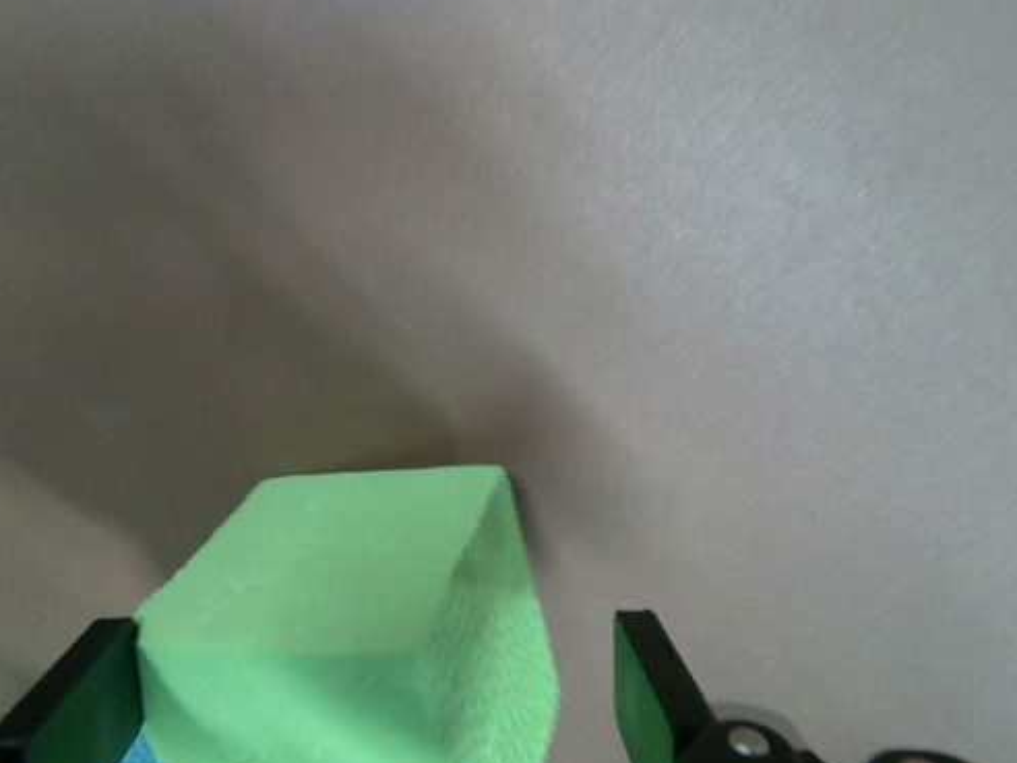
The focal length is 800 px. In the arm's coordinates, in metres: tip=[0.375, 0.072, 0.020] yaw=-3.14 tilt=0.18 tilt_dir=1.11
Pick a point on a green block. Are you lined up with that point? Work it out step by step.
Green block: at (348, 664)
Spot straight below the gripper: (380, 623)
Offset right in the picture ≈ 0.000 m
Offset up in the picture ≈ 0.020 m, after correcting for the viewing angle (in raw pixels, the point is below the landing spot)
Picture right, in the arm's axes = (cos(yaw), sin(yaw)) = (cos(-3.14), sin(-3.14)) = (-1.000, -0.002)
Picture up, in the arm's axes = (-sin(yaw), cos(yaw)) = (0.002, -1.000)
Move = offset right · picture right + offset up · picture up = 0.000 · (-1.000, -0.002) + 0.020 · (0.002, -1.000) = (0.000, -0.020) m
Target = tip + move = (0.375, 0.072) + (0.000, -0.020) = (0.375, 0.052) m
Length of the move = √(0.000² + (-0.020)²) = 0.02000 m
Lined up (within 0.02 m)? 0.02000 ≥ 0.02, so no
